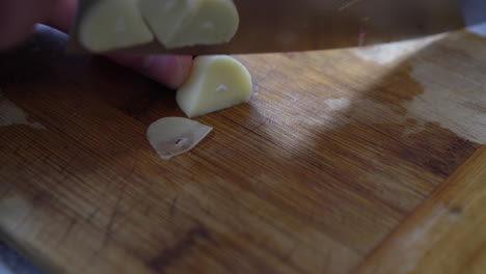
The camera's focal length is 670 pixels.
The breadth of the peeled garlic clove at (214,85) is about 1.8cm.
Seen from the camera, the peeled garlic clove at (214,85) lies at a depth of 15.8cm.
